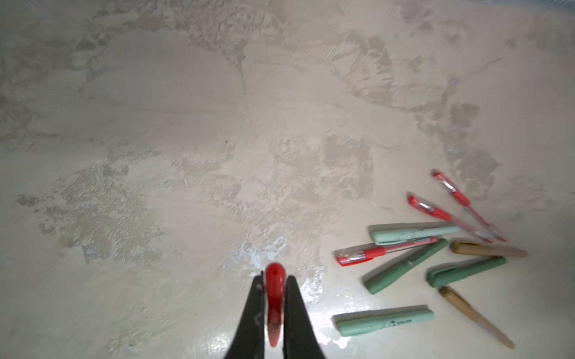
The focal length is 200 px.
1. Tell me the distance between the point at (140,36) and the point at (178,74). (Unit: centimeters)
~5.8 centimeters.
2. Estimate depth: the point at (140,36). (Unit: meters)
~0.236 meters.
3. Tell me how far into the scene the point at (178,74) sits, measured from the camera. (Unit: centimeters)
~24.0 centimeters.
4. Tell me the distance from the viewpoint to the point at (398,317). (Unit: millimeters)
~254 millimeters.
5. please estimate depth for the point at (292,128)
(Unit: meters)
~0.260 meters.
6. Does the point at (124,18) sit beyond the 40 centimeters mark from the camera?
No.
